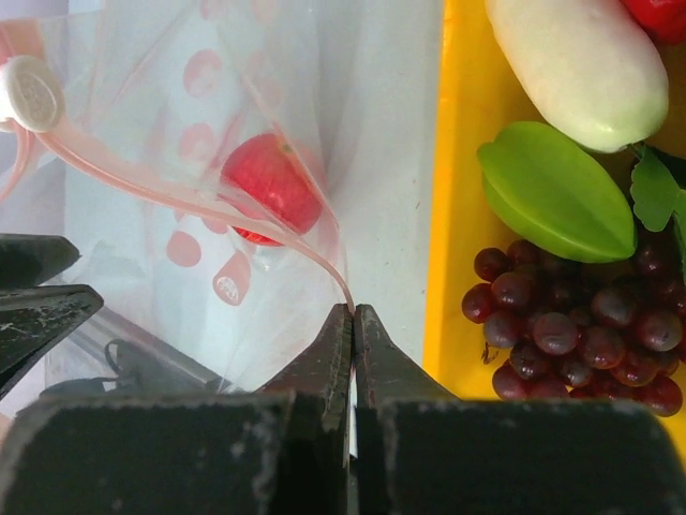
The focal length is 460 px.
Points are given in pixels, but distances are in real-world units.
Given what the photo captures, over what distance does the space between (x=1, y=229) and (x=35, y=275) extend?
0.532 meters

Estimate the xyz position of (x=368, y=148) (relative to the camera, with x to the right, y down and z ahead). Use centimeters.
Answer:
(1.9, -8.3, 35.0)

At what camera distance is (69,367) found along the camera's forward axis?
0.684 metres

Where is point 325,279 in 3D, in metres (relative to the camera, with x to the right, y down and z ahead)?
(-0.015, 0.019, 0.392)

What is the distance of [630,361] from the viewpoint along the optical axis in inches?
8.36

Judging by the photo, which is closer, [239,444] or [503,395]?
[239,444]

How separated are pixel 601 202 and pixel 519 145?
0.053 meters

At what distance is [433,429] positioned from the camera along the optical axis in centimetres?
3.3

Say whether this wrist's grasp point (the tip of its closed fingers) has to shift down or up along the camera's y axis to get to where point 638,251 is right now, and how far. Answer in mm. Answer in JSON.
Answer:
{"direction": "up", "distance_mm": 21}

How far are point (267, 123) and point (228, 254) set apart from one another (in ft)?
0.439

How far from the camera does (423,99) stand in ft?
1.052

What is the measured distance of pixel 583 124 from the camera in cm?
22.0

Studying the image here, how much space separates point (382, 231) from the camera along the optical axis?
0.352 m

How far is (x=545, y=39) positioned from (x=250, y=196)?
20.9 centimetres

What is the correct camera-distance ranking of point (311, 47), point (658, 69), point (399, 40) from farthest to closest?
point (311, 47), point (399, 40), point (658, 69)

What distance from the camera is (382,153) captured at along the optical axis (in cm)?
34.5

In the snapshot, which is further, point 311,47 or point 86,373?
point 86,373

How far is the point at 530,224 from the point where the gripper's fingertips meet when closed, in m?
0.128

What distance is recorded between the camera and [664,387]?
21.9 centimetres

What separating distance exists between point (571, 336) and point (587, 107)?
10.9cm

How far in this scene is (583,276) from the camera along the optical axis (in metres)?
0.249

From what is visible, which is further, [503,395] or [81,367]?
[81,367]

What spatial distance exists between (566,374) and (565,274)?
0.056m

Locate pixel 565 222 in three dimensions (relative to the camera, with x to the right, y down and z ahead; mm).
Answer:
(110, -17, 223)

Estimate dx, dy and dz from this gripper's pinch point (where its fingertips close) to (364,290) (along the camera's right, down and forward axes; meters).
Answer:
(0.014, 0.008, 0.218)

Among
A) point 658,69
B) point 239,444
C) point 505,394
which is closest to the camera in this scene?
point 239,444

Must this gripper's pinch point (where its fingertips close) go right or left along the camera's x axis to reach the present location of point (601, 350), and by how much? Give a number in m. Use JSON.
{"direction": "right", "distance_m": 0.116}
